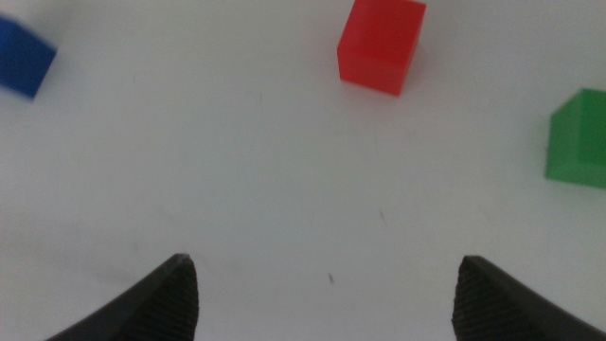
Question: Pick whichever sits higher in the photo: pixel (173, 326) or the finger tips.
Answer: the finger tips

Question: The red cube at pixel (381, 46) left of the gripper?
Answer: no

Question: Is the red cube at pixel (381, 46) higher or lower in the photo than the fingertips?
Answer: higher

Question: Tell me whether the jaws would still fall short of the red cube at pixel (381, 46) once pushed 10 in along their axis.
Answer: no

